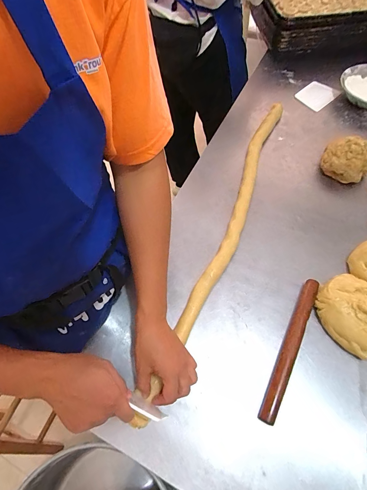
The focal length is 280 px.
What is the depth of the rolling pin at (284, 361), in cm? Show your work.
Endpoints: (312, 279), (264, 423)
True span ~ 28.5 cm
Apparent span = sqrt((312 - 264)**2 + (423 - 279)**2) = 152 px
Distance from the camera = focal length * true span / apparent span = 280 * 28.5 / 152 = 52.5 cm
